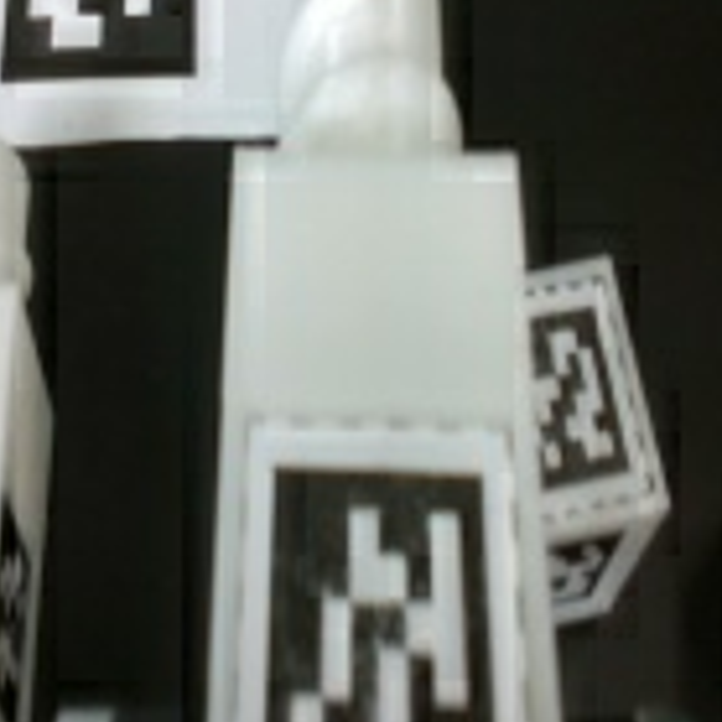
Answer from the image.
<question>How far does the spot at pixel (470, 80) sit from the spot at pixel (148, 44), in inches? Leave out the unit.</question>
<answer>3</answer>
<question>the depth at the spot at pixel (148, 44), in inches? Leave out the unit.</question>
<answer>8</answer>
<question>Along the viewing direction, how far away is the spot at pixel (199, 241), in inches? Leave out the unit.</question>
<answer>7</answer>
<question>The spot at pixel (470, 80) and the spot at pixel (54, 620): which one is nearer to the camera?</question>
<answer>spot at pixel (54, 620)</answer>
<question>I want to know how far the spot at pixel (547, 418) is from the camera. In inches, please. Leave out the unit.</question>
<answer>6</answer>
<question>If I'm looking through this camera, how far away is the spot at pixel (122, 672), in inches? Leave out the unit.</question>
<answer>6</answer>
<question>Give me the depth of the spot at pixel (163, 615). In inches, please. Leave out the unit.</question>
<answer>6</answer>
